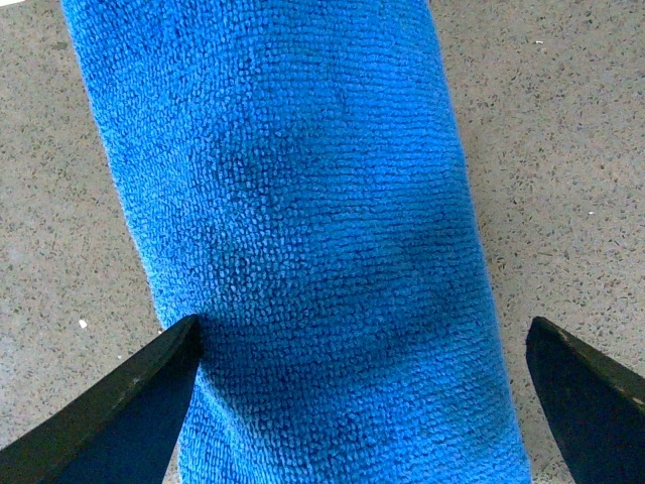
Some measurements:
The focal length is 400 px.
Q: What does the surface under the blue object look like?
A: Greyish-brown with fine speckles
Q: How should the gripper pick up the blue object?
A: Pinch a raised fold and lift gently
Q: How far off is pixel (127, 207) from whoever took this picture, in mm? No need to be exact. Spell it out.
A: One hundred eight millimetres
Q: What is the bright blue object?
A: It is a cloth that looks like a towel.
